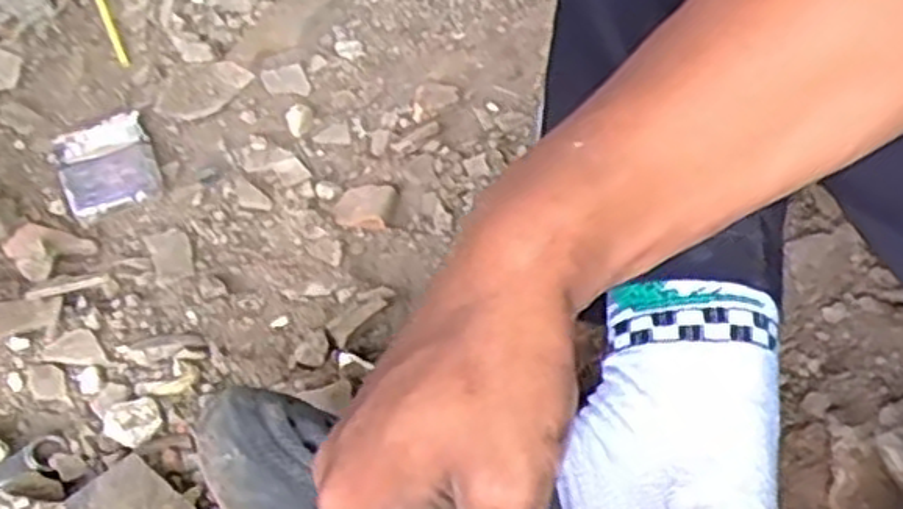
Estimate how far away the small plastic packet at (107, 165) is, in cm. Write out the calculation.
Opposite edges: (60, 183), (153, 148)
True size ≈ 7.4 cm
Size in the image = √((153 - 60)² + (183 - 148)²) = 99 px
Focal length ≈ 950 px
Depth = focal length × true size / size in the image = 950 × 7.4 / 99 = 71.0 cm
